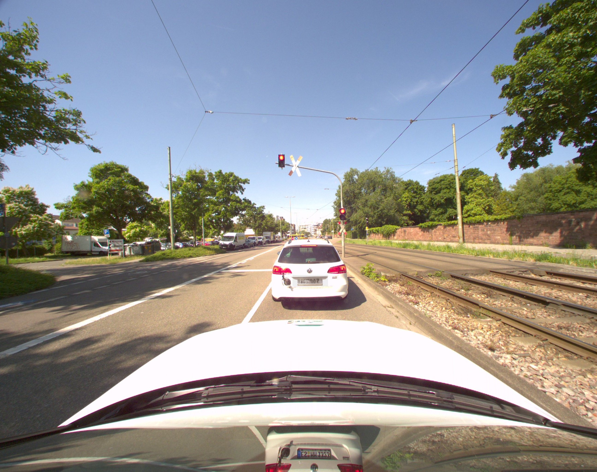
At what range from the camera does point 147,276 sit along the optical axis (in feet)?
32.9

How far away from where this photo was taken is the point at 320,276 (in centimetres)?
455

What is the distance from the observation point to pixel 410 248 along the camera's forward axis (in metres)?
18.0

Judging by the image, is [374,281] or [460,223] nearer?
[374,281]

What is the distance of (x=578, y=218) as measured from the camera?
1185 centimetres

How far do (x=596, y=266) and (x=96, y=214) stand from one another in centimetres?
3149

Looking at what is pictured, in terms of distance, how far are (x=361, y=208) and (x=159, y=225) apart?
169 feet

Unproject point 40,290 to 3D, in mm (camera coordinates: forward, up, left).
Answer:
(8417, -2078, 9868)

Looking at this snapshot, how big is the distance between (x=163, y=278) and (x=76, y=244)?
3821 centimetres

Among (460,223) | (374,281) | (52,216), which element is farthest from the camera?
(52,216)

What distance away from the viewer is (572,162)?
1089cm

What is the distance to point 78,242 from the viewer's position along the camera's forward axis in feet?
112

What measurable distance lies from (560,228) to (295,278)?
674 inches

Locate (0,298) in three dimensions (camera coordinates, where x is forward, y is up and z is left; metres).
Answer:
(7.19, -2.02, 9.72)

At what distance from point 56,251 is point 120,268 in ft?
126

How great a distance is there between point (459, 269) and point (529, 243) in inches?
442

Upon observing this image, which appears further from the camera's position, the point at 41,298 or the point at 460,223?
the point at 460,223

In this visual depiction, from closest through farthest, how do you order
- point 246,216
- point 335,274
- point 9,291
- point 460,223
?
point 335,274 → point 9,291 → point 460,223 → point 246,216

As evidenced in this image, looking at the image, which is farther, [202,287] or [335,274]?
[202,287]

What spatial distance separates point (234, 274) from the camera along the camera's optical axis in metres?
9.23

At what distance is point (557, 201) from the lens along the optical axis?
165 feet

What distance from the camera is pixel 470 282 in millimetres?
6535

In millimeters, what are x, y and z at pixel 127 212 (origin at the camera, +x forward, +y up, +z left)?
(26201, 2620, 20487)
